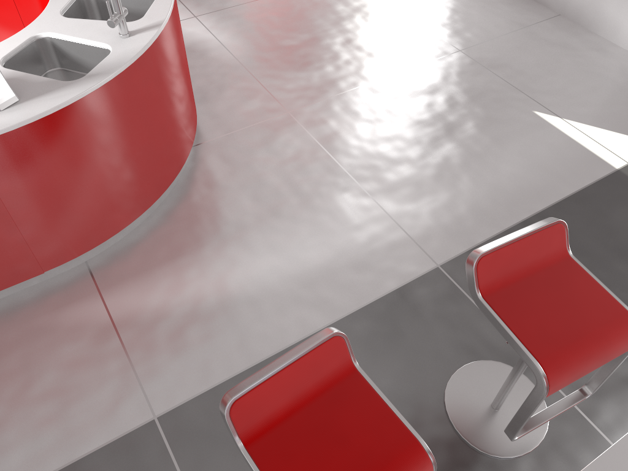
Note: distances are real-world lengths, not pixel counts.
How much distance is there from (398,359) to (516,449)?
576 mm

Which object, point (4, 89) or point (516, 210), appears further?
point (516, 210)

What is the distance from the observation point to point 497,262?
1.72 meters

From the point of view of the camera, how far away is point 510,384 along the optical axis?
206cm

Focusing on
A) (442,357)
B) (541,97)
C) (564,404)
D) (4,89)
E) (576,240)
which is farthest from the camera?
(541,97)

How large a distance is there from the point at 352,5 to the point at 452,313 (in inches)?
121

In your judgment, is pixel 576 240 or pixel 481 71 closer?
pixel 576 240

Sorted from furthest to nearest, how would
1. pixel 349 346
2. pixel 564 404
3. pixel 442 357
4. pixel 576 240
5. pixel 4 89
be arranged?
pixel 576 240 → pixel 442 357 → pixel 4 89 → pixel 564 404 → pixel 349 346

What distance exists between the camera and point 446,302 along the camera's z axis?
102 inches

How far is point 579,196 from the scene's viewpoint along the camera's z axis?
122 inches

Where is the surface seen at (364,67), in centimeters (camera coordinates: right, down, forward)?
(37, -122, 395)

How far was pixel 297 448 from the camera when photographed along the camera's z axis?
1401 mm

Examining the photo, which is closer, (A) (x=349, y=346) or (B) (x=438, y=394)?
(A) (x=349, y=346)

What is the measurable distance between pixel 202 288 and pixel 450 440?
130 cm

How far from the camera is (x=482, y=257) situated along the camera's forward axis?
5.56 ft

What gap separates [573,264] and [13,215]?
2.19 m

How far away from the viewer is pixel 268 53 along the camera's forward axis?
4051 mm

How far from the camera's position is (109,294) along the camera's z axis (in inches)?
103

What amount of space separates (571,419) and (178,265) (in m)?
1.90

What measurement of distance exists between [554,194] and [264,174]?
1.66 meters

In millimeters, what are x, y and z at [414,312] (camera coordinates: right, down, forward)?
(472, 362, 2559)

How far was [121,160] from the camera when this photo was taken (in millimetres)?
2530

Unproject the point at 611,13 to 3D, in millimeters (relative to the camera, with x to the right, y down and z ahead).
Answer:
(2262, -1692, 4140)
